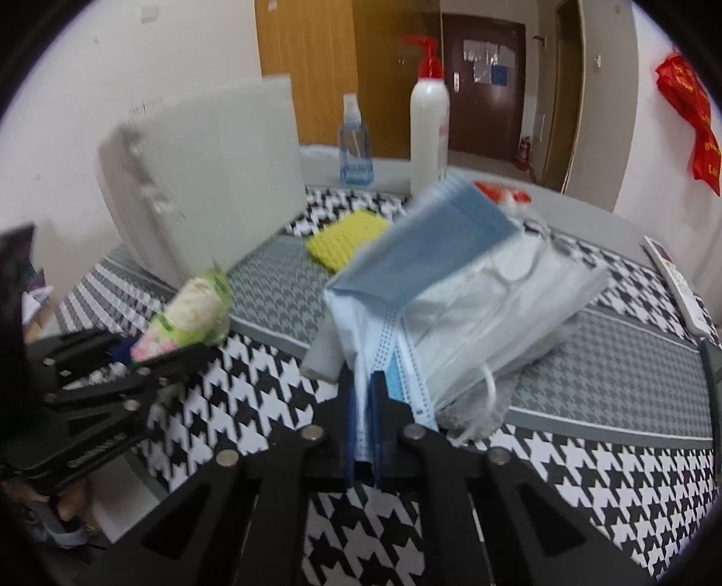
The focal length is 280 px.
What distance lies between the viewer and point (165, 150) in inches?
5.09

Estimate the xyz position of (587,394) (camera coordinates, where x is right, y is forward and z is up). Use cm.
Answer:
(14.3, 12.5, -5.5)

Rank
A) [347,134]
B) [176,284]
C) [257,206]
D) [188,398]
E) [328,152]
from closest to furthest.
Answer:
[188,398]
[176,284]
[257,206]
[347,134]
[328,152]

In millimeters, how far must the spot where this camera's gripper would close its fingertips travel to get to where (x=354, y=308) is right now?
38

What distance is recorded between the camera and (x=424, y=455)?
0.07 metres

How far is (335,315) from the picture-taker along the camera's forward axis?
0.14 metres

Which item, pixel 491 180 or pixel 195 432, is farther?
pixel 491 180

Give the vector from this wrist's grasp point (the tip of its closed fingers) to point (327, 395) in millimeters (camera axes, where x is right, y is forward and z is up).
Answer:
(-19, 16, -12)

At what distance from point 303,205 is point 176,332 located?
20.8 cm

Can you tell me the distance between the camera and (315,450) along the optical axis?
0.07 meters

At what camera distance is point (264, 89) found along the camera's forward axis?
0.579ft

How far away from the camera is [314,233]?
267mm

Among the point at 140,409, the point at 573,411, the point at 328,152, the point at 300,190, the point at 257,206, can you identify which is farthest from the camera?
the point at 328,152

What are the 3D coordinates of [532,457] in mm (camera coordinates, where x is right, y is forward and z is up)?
(89, 108, -78)

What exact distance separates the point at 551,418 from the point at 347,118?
371 mm

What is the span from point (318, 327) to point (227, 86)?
0.20m

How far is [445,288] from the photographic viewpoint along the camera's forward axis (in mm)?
145

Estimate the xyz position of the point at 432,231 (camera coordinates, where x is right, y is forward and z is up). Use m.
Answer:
(0.029, 0.109, 0.031)

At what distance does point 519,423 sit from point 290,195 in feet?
0.92

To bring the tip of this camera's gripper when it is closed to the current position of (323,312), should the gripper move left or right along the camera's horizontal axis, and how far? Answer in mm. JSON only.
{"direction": "left", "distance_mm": 27}

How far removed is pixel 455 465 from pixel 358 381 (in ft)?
0.20

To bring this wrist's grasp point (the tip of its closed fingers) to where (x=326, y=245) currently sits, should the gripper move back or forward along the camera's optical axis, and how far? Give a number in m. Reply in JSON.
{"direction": "forward", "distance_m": 0.095}

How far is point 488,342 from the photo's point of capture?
0.383ft

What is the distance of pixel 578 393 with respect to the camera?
0.13 meters

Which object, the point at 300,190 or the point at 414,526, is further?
the point at 300,190

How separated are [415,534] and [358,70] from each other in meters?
1.51

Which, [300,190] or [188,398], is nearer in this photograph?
[188,398]
